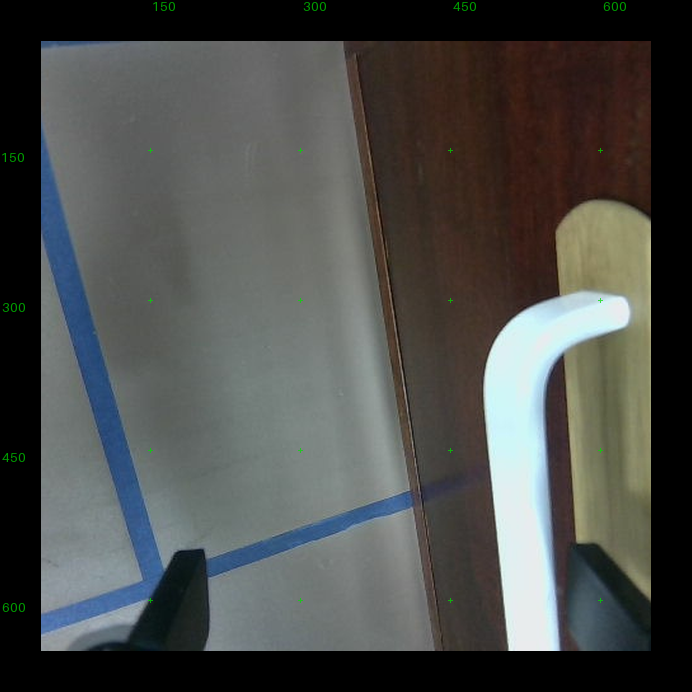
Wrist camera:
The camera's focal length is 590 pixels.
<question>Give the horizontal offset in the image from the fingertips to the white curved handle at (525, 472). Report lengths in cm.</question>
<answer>Right: 3.0 cm.</answer>
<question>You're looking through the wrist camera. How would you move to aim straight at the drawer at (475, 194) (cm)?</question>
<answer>Right: 3.1 cm, up: 10.3 cm.</answer>
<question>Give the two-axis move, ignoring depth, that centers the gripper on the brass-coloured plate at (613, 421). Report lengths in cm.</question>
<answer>Right: 5.4 cm, up: 4.2 cm.</answer>
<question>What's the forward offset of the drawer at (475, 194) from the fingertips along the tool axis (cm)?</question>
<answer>3.9 cm.</answer>
